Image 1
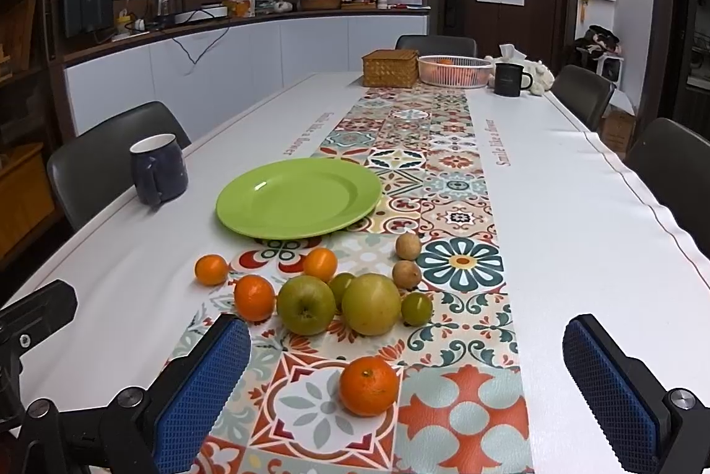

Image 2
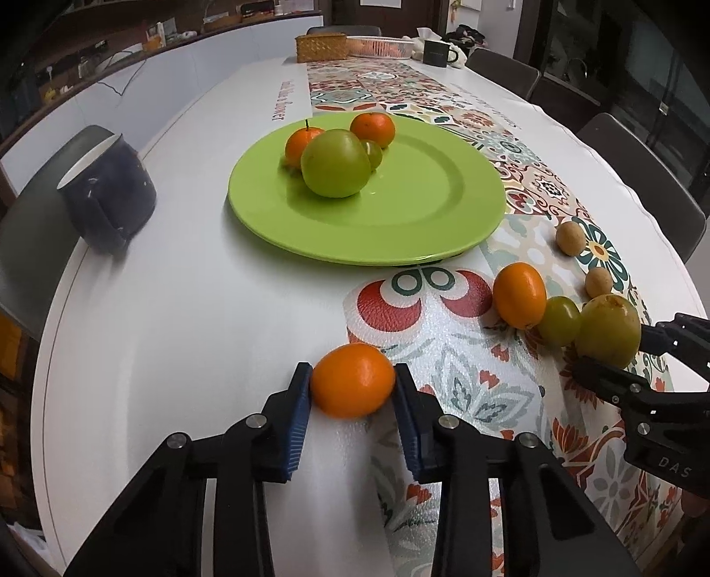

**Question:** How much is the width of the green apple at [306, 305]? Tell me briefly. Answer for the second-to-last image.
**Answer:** I'd say 47 millimeters.

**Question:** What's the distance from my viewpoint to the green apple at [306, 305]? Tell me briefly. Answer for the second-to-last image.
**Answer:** It's roughly 282 millimeters from the lens.

